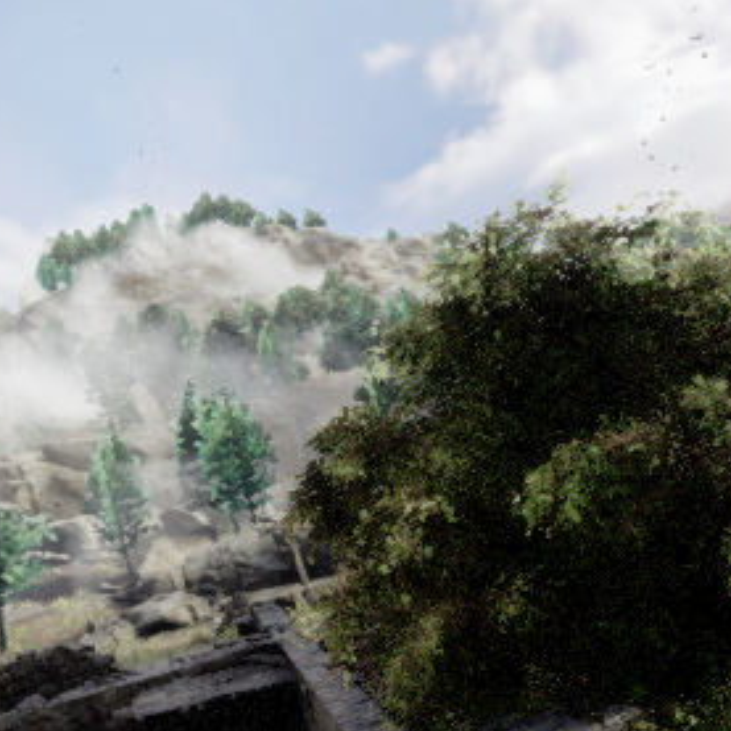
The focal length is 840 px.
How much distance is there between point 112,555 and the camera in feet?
236

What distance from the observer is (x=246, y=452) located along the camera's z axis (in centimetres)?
5583

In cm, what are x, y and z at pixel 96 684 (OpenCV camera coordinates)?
(-975, 1168, 2833)

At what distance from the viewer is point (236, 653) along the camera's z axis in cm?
2102

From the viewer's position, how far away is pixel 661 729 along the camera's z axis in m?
7.44

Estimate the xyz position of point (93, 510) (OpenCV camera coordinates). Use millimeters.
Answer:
(-20012, 11078, 57985)

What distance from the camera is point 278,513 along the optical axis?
78.3 meters

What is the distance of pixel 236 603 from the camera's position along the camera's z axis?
39.8 m

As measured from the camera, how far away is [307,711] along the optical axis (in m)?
18.4

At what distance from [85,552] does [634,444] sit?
246 feet

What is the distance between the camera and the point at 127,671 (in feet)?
69.1

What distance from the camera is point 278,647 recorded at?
21068 mm

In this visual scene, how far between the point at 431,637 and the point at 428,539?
3641mm

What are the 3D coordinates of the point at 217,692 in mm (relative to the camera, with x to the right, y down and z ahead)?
(-3628, 7917, 19257)
